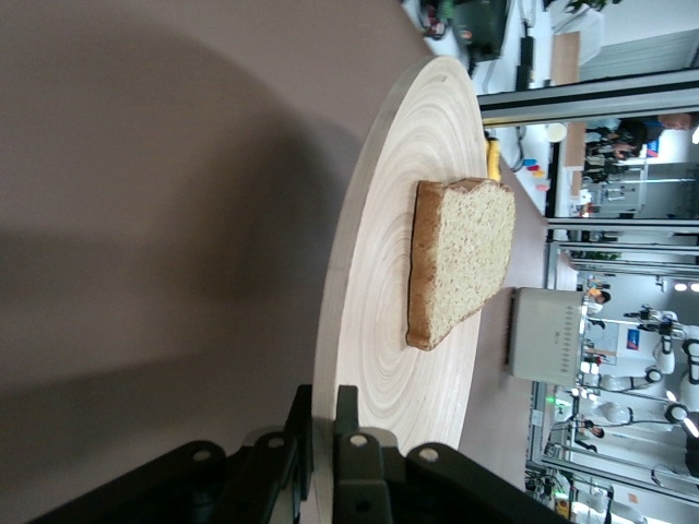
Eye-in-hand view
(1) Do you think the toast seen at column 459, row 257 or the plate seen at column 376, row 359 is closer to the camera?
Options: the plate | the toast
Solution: the plate
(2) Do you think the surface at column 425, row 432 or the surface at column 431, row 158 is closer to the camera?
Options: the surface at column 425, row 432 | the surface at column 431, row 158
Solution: the surface at column 431, row 158
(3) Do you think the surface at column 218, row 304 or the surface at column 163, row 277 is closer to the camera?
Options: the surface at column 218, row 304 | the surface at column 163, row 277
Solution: the surface at column 163, row 277
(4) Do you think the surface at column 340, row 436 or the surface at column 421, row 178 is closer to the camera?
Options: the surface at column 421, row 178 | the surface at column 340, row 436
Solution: the surface at column 340, row 436
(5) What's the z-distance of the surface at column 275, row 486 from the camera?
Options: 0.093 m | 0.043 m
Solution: 0.093 m
